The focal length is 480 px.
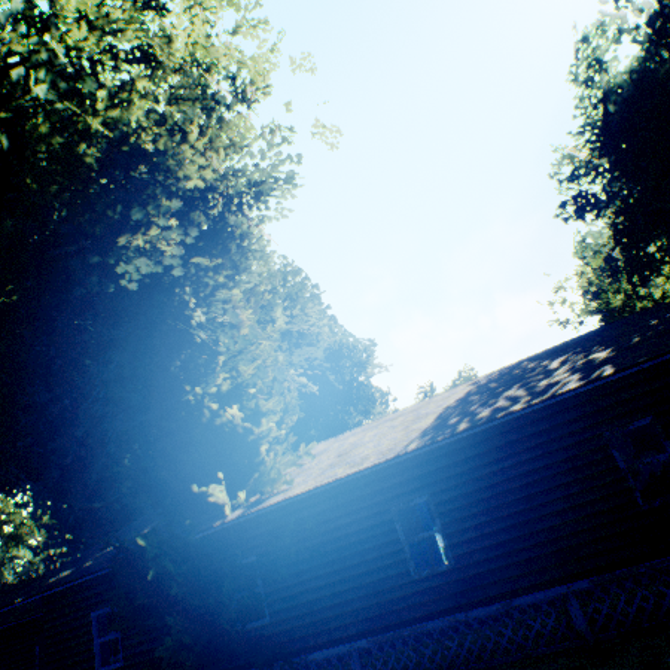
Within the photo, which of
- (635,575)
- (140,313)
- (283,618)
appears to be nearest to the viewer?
(635,575)

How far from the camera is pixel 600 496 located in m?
9.61

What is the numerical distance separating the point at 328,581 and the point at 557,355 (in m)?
8.72

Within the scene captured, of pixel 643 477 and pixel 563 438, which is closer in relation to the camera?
pixel 563 438

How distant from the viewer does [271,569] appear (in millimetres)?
12151

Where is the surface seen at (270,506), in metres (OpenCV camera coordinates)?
(-1.53, 4.10, 11.38)

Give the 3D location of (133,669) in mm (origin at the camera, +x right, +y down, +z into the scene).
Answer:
(-5576, 9258, 13314)

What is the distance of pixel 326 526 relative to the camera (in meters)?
11.9

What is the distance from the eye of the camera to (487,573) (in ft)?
33.3

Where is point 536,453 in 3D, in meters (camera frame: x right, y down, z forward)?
(4.42, 2.59, 10.31)

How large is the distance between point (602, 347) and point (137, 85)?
38.1ft

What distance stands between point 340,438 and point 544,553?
27.2 feet

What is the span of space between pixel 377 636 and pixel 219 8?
20720 mm

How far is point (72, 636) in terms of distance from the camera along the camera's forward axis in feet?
47.5

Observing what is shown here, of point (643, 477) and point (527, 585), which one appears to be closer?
point (527, 585)

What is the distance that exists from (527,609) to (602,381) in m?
4.98

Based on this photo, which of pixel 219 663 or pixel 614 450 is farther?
pixel 219 663

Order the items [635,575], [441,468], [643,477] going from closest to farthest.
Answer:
[635,575] → [441,468] → [643,477]

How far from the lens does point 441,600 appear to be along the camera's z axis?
10409mm

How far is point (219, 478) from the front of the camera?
1360cm

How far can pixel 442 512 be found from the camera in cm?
1084

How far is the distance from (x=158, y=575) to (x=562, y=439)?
34.0ft

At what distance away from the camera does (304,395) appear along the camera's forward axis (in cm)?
2720
